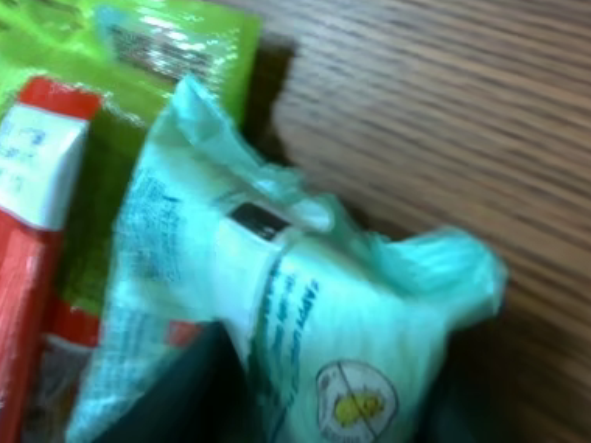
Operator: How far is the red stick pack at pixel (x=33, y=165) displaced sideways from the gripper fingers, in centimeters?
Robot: 6.3 cm left
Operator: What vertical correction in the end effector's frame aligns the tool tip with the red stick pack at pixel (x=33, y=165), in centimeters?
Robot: 2.4 cm up
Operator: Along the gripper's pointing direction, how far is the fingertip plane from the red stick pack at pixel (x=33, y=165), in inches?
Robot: approximately 1.2 in
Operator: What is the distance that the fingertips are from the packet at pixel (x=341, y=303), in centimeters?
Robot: approximately 2.8 cm
